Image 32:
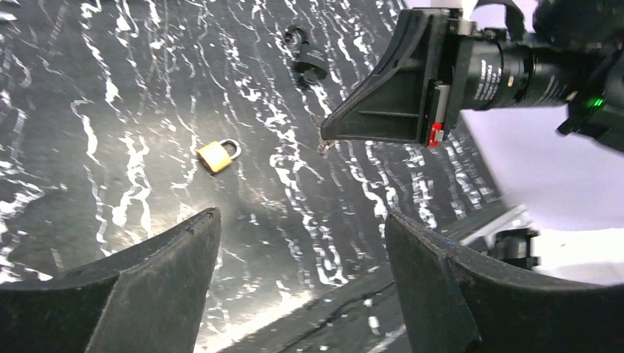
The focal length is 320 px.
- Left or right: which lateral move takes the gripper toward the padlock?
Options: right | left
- left
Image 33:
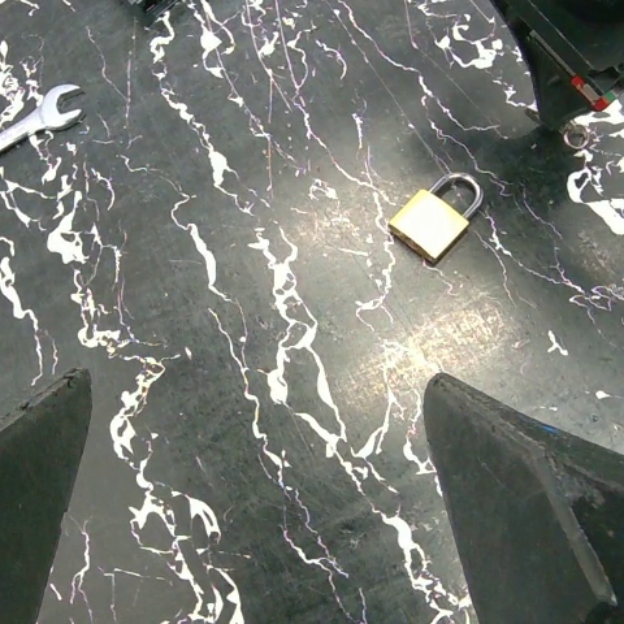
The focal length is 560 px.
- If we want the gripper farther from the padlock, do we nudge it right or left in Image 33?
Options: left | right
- left
